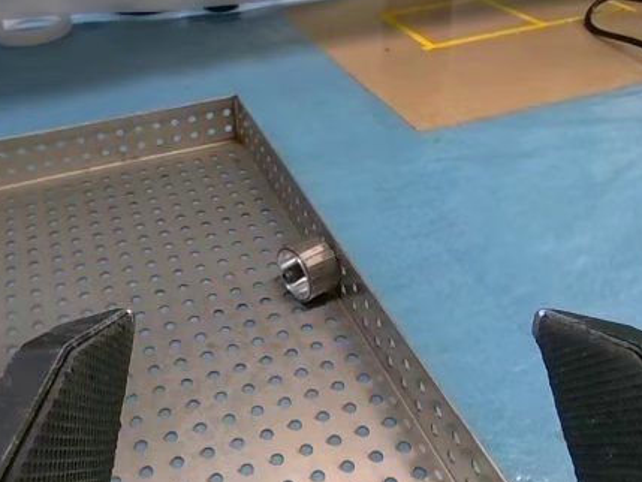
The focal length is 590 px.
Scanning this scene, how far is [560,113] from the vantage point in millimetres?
545

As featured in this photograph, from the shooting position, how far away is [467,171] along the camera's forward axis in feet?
1.523

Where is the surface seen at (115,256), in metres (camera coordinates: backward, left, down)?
(-0.374, 0.134, 0.011)

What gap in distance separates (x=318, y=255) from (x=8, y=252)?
21.1 cm

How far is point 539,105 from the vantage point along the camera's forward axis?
554 millimetres

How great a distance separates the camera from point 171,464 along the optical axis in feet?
0.859

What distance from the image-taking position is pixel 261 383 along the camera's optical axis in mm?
300

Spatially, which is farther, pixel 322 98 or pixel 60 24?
pixel 60 24

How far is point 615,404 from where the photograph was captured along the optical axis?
0.082 m

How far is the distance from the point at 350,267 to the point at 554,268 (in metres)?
0.140

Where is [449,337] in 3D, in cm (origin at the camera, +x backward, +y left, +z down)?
(-33.0, -7.0, 5.4)

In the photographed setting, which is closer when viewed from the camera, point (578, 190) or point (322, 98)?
point (578, 190)

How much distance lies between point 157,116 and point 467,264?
26.0cm

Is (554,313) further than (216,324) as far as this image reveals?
No

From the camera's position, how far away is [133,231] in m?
0.397

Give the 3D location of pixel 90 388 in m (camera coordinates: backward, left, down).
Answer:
(-0.079, 0.032, 0.021)

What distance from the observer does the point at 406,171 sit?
460 mm

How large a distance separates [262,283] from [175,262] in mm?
60

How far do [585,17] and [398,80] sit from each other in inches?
11.26

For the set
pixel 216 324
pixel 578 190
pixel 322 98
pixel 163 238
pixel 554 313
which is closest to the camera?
pixel 554 313

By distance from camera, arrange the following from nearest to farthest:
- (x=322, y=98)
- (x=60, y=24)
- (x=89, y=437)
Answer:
(x=89, y=437) < (x=322, y=98) < (x=60, y=24)

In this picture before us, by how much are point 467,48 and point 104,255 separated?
0.457m

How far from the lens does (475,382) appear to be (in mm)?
307
